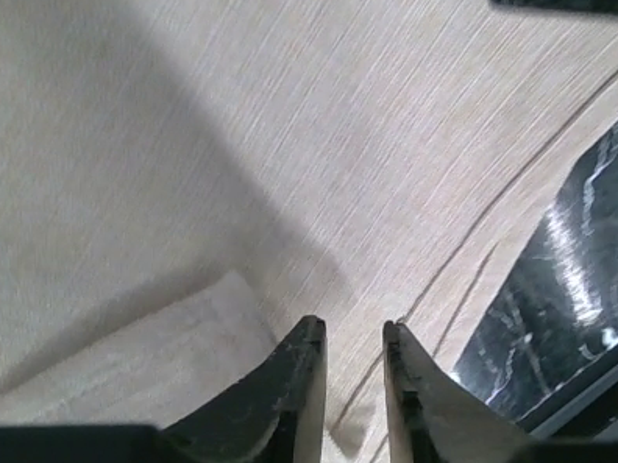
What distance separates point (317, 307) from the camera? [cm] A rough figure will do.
17 centimeters
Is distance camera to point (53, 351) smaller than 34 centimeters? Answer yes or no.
Yes
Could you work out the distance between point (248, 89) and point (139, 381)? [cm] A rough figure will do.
8 centimeters
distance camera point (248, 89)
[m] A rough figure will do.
0.14 meters
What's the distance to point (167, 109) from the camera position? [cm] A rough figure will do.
13 centimeters
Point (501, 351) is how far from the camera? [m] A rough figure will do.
0.21 meters
